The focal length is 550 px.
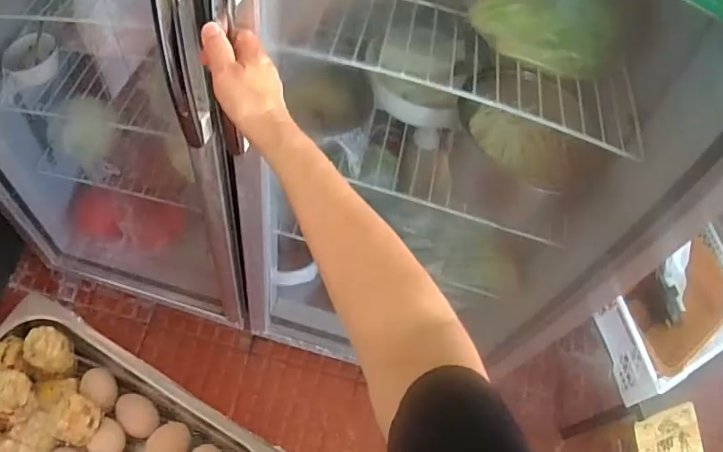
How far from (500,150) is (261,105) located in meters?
0.532

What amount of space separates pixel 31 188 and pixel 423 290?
108.4 centimetres

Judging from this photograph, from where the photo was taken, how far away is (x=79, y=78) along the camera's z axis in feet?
3.124

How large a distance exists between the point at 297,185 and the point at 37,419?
33.4cm

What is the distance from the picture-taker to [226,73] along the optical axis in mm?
448

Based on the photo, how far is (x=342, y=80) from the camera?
3.082 feet

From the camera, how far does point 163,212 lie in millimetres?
1279

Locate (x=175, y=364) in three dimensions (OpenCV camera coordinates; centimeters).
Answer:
(-48.2, 36.1, 134.4)

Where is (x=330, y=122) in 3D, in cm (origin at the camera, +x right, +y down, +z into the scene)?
(-4.7, -17.4, 92.0)

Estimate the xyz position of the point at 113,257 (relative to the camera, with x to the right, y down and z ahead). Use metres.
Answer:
(-0.622, 0.071, 1.284)

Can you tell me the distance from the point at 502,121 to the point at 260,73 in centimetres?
52.0

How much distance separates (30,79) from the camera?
35.23 inches

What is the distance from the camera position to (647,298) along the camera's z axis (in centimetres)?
111.7

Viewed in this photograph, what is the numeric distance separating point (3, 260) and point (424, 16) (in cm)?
135.7

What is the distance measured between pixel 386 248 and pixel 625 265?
47.8 centimetres

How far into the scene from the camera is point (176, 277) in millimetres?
1373

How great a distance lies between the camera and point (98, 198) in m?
1.222

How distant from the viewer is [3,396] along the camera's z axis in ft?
1.356
